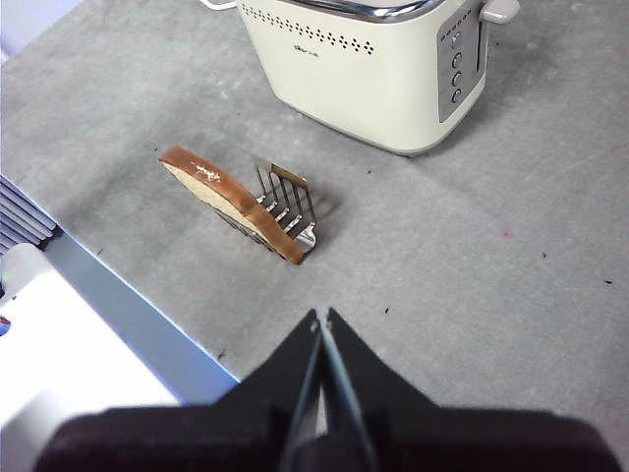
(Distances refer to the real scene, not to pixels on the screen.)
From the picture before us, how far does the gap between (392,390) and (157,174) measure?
1.804 ft

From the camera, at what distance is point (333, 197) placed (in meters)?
0.49

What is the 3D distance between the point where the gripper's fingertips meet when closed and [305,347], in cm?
2.2

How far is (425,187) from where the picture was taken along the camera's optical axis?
465 millimetres

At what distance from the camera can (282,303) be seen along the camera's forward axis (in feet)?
1.43

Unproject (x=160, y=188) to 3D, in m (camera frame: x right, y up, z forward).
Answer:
(-0.204, 0.058, 0.559)

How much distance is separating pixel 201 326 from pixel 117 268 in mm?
141

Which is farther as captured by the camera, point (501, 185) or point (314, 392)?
point (501, 185)

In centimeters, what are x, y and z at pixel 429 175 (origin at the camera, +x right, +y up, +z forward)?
(11.4, 6.3, 47.1)

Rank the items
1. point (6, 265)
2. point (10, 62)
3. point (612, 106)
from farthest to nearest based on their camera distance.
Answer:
1. point (10, 62)
2. point (6, 265)
3. point (612, 106)

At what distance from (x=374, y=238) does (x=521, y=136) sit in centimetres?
19.0

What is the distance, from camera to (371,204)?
470mm

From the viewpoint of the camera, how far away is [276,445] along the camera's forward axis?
6.4cm

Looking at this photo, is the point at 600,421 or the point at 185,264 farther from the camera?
the point at 185,264

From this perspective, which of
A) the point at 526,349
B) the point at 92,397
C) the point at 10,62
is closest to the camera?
the point at 526,349

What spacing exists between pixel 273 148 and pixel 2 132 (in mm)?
485

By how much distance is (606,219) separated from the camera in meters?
0.40

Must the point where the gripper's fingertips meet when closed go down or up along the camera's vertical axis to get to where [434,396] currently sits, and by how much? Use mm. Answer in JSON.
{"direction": "down", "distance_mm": 101}

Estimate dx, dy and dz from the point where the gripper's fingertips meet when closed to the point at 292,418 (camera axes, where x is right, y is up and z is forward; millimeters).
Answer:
(-6, -2, -47)

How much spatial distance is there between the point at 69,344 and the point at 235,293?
0.603ft

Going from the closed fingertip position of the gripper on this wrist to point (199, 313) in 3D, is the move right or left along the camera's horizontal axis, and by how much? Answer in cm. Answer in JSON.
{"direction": "left", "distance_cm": 12.7}

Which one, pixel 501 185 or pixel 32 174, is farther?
pixel 32 174

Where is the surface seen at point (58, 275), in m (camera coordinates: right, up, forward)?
(-0.308, -0.048, 0.521)

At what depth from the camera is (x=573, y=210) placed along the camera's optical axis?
411mm

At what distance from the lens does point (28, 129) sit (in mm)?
696

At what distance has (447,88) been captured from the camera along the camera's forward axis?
1.372ft

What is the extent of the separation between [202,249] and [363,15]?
0.948 ft
